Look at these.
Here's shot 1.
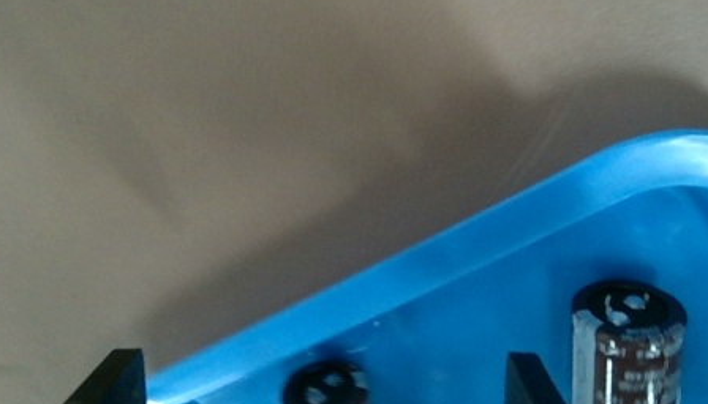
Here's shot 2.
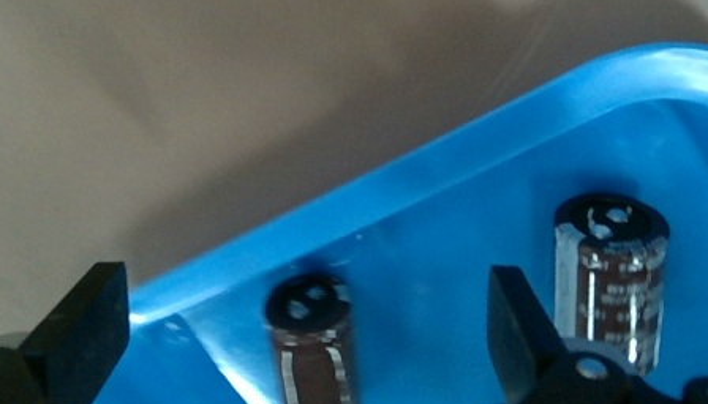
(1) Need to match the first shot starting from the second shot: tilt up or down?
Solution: Up.
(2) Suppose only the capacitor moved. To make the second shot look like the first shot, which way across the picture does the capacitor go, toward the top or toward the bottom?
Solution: Toward the bottom.
